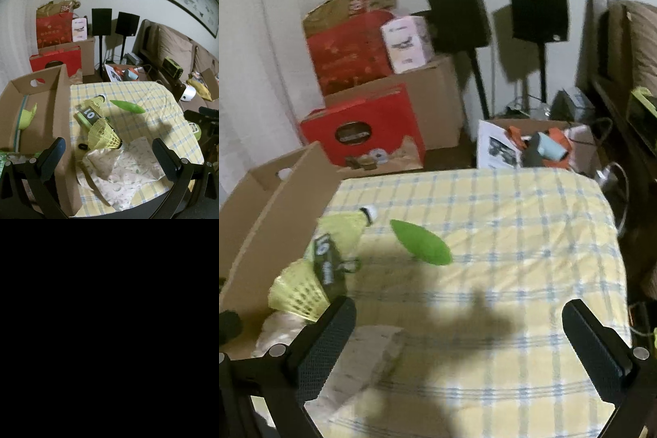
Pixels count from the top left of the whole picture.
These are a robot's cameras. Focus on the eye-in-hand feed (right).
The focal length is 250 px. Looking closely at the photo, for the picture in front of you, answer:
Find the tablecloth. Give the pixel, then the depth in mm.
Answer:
(526, 240), 262 mm

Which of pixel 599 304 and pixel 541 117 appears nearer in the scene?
pixel 599 304

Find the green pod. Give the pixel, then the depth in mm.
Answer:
(421, 242), 291 mm

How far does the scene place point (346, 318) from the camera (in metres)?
0.095

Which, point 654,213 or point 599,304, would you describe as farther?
point 654,213

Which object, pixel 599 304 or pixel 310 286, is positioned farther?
pixel 310 286

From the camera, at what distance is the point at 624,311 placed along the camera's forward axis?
182mm

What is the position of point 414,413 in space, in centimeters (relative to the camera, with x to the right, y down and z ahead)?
(-2.4, 16.7, 16.6)

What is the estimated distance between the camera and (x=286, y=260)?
291 mm

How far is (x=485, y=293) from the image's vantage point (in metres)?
0.232

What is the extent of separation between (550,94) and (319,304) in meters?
1.082

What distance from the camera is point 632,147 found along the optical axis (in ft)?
1.231

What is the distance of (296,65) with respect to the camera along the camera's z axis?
53.7 centimetres

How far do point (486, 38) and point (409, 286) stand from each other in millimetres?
674

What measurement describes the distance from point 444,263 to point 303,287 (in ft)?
0.499

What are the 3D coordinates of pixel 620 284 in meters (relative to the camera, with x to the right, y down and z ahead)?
(0.186, 0.068, 0.200)

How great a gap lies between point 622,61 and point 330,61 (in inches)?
35.99

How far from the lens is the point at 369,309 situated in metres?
0.249

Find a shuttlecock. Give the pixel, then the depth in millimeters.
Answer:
(299, 295), 214 millimeters

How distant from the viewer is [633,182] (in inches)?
15.00
